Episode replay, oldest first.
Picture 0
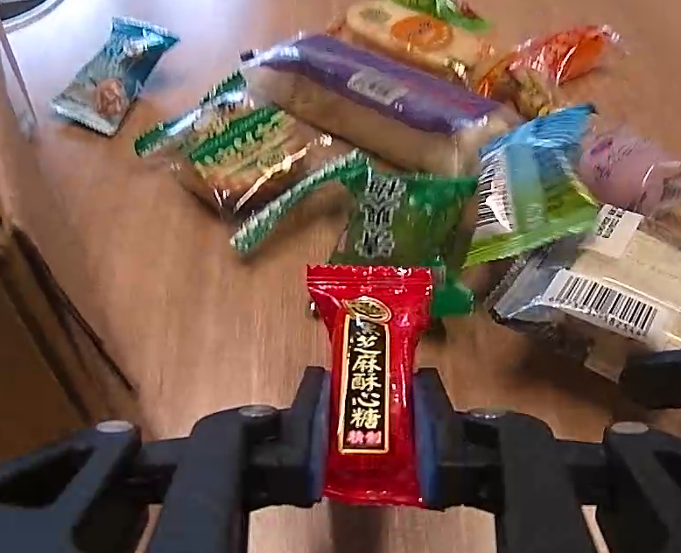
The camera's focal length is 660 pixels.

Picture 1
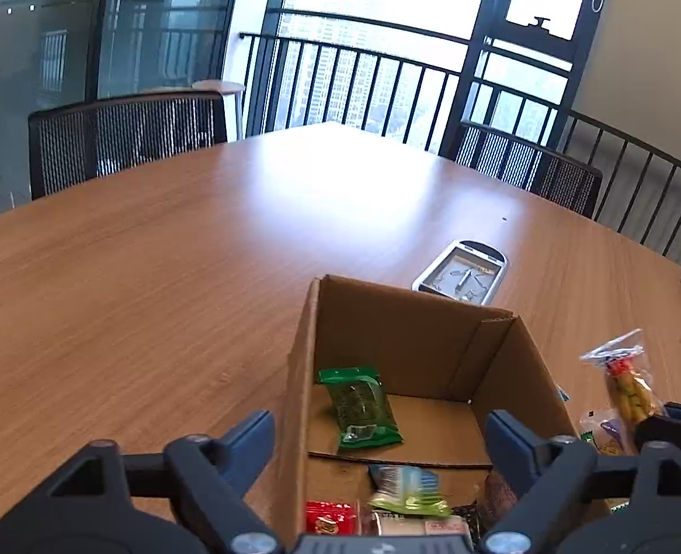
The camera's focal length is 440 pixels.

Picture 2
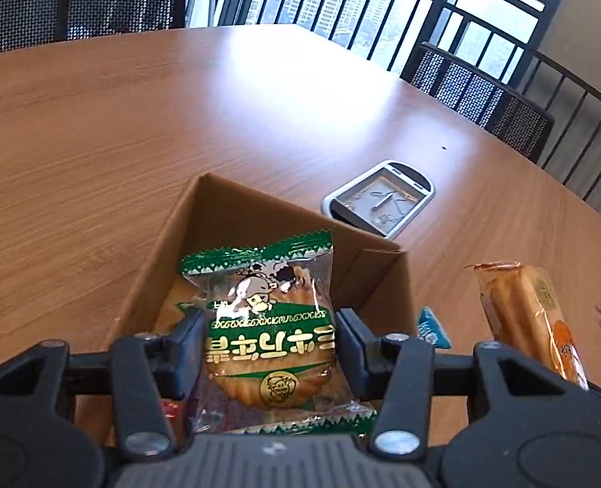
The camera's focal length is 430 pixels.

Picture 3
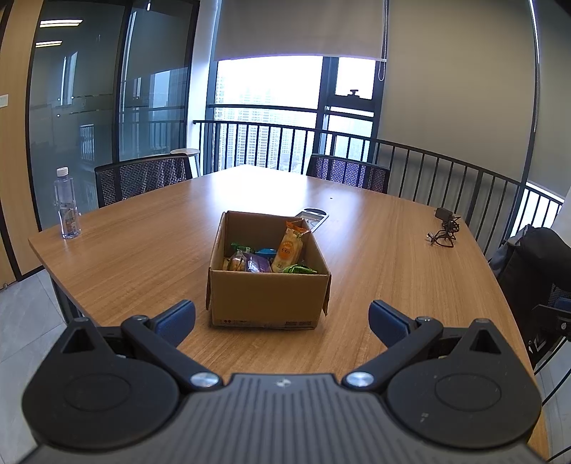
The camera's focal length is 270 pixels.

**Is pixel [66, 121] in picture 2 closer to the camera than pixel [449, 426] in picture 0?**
no

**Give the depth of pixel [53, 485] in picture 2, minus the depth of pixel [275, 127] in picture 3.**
-212.6 cm

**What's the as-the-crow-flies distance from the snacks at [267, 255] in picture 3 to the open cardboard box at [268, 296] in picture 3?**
15.5 cm

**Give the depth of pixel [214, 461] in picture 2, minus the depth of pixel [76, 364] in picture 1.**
-26.0 cm

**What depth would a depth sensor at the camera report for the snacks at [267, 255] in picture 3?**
48.1 cm

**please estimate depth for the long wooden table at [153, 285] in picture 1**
42.8 cm

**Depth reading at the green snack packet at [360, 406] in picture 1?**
28.5 cm

